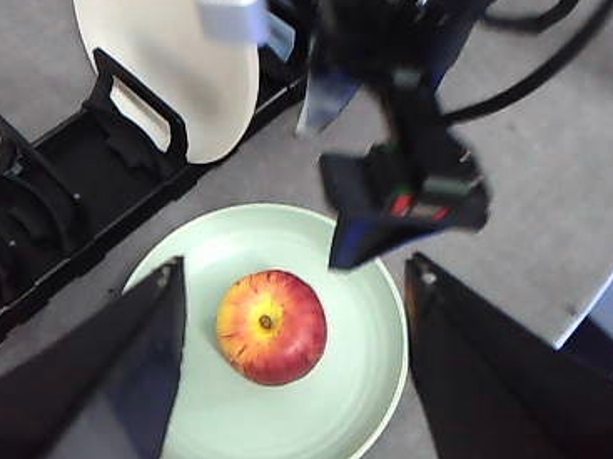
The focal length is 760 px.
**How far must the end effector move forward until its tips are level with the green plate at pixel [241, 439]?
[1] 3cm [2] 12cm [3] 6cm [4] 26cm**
4

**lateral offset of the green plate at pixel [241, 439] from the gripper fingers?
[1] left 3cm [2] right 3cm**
1

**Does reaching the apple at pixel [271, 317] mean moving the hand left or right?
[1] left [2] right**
1

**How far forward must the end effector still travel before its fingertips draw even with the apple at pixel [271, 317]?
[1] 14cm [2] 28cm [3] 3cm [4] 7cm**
2

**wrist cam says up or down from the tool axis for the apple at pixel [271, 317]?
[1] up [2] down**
2

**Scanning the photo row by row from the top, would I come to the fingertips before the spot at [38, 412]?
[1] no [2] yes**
2

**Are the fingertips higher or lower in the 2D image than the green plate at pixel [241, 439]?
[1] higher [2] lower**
1

